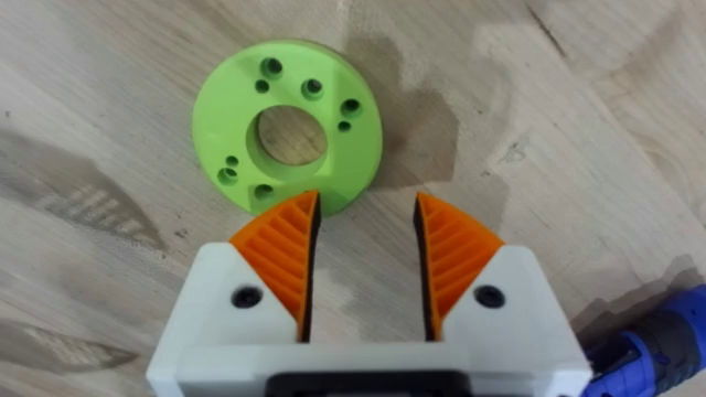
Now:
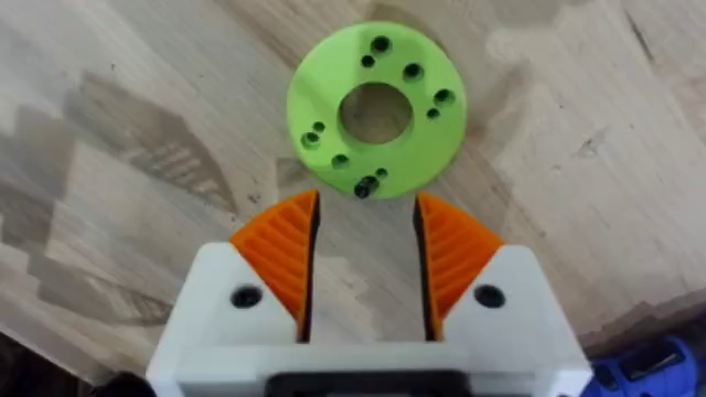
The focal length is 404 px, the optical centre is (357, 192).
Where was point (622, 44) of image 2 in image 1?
[532, 42]
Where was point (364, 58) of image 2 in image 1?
[258, 83]
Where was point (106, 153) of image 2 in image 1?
[18, 203]
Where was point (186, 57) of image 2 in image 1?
[83, 97]
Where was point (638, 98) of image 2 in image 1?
[557, 96]
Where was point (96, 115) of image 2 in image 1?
[0, 164]
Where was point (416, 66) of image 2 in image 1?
[314, 82]
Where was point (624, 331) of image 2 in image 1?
[584, 329]
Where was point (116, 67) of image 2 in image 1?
[10, 114]
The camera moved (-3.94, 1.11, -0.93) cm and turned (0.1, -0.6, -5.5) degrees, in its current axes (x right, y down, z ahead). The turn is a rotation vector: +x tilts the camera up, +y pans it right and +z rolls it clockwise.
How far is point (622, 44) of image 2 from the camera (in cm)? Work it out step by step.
Same point in image 1: (532, 42)
Lens distortion: small
Without the rotation = (532, 42) rotated by (-0.1, 0.6, 5.5) degrees = (551, 60)
Disparity in x = 551 − 622 = -71 px
Pixels from centre = 551 − 357 = 194 px
Depth = (focal length × move right − pixels from centre × move ahead) / disparity = (404 × (-3.94) − 194 × (-0.93)) / (-71) = (-1591.76 − (-180.42)) / (-71) = -1411.34 / (-71) = 19.9 cm
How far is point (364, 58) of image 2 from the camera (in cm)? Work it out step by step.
Same point in image 1: (258, 83)
Lens distortion: small
Without the rotation = (258, 83) rotated by (-0.1, 0.6, 5.5) degrees = (273, 75)
Disparity in x = 273 − 364 = -91 px
Pixels from centre = 273 − 357 = -84 px
Depth = (focal length × move right − pixels from centre × move ahead) / disparity = (404 × (-3.94) − (-84) × (-0.93)) / (-91) = (-1591.76 − 78.12) / (-91) = -1669.88 / (-91) = 18.4 cm
